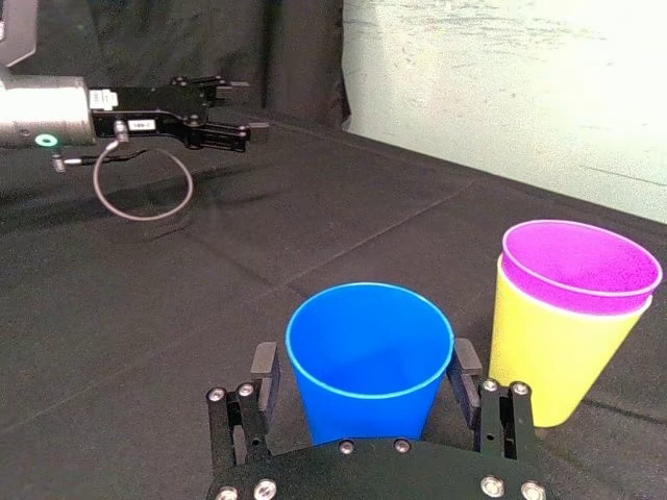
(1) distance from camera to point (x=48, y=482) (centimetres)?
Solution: About 18.9 centimetres
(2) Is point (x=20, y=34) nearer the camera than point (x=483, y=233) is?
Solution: Yep
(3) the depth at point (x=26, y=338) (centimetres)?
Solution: About 27.1 centimetres
